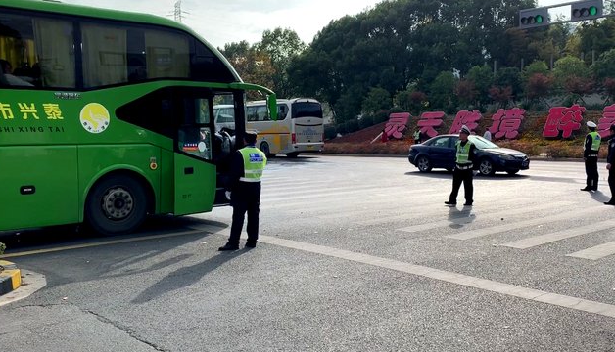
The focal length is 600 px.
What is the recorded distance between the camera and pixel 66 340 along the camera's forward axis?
4.82 meters

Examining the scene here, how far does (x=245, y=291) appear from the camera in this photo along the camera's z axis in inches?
245

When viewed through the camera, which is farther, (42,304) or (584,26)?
(584,26)

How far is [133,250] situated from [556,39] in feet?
209

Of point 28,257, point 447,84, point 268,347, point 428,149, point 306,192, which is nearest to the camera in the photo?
point 268,347

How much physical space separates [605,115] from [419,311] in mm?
32203

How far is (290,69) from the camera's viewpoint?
57.2m

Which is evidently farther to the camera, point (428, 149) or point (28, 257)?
point (428, 149)

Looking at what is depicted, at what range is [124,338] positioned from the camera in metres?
4.86

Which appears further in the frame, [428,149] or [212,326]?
[428,149]

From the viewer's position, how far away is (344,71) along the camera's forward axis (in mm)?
55487

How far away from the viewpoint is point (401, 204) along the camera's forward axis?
13.0 m

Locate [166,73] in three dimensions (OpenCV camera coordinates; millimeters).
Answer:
(-2368, -1724, 10080)

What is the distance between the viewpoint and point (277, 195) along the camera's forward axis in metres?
15.4

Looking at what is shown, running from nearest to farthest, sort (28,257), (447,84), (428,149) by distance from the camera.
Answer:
(28,257) → (428,149) → (447,84)

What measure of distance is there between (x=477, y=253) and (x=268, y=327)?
153 inches

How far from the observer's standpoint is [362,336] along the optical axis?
15.9ft

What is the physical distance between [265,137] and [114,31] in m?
23.0

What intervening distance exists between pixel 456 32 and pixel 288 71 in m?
16.0

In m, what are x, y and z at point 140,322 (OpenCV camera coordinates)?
(-1.47, 1.29, 5.27)

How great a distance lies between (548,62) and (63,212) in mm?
53657

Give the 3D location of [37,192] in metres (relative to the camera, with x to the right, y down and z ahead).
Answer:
(-3.95, 0.24, 8.76)

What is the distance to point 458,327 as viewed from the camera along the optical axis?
5065mm
